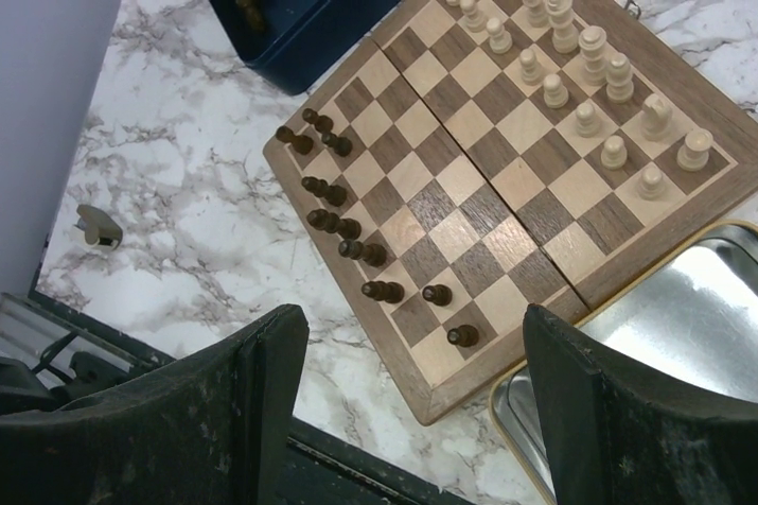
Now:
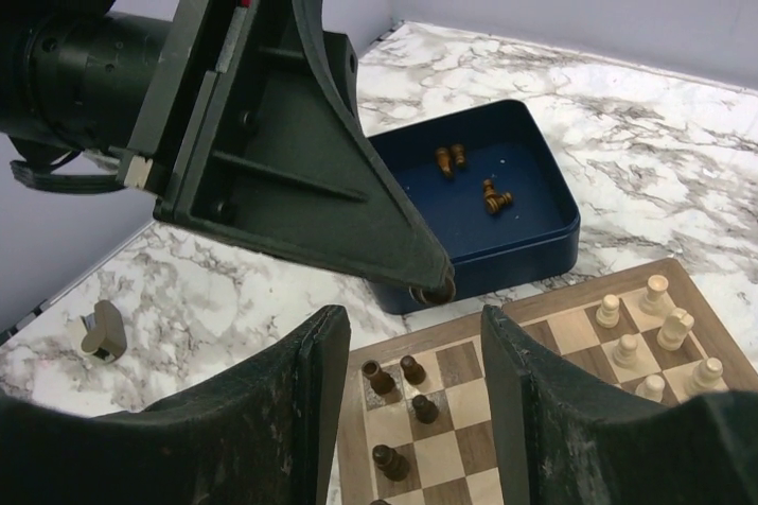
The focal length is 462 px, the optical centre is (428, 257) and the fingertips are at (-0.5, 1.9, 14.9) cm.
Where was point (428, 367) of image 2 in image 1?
[332, 114]
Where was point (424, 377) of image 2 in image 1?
[331, 123]
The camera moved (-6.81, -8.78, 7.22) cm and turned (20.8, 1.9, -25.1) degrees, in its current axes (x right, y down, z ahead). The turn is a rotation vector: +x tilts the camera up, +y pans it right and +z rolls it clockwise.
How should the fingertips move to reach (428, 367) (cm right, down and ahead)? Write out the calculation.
In image 1: (332, 114)
Lens distortion: small
Corrected for the turn = (332, 114) rotated by (-20.8, -1.9, 25.1) degrees = (353, 252)
Parallax in y = 252 − 367 = -115 px
Pixels from centre = 252 − 257 = -5 px
Depth = (focal length × move down − pixels from centre × move ahead) ÷ parallax = (462 × (-8.78) − (-5) × 7.22) ÷ (-115) = (-4056.36 − (-36.1)) ÷ (-115) = -4020.26 ÷ (-115) = 35.0 cm
Right of the camera = (x − centre x) × depth ÷ focal length = (428 − 428) × 35.0 ÷ 462 = 0.0 cm
Down from the camera = (y − centre y) × depth ÷ focal length = (367 − 257) × 35.0 ÷ 462 = 8.3 cm
Offset = (right, down, depth) − fingertips = (0.0, 8.3, 35.0) − (-0.5, 1.9, 14.9) = (0.5, 6.4, 20.1) cm
Would the fingertips close on that exact spot? no
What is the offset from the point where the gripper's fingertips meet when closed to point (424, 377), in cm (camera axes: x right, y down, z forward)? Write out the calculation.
In image 1: (331, 123)
Lens distortion: small
Corrected for the turn = (331, 123) rotated by (-20.8, -1.9, 25.1) degrees = (348, 259)
Parallax in y = 259 − 377 = -118 px
Pixels from centre = 259 − 257 = 2 px
Depth = (focal length × move down − pixels from centre × move ahead) ÷ parallax = (462 × (-8.78) − 2 × 7.22) ÷ (-118) = (-4056.36 − 14.44) ÷ (-118) = -4070.8 ÷ (-118) = 34.5 cm
Right of the camera = (x − centre x) × depth ÷ focal length = (424 − 428) × 34.5 ÷ 462 = -0.3 cm
Down from the camera = (y − centre y) × depth ÷ focal length = (377 − 257) × 34.5 ÷ 462 = 9.0 cm
Offset = (right, down, depth) − fingertips = (-0.3, 9.0, 34.5) − (-0.5, 1.9, 14.9) = (0.2, 7.1, 19.6) cm
Would the fingertips close on that exact spot? no
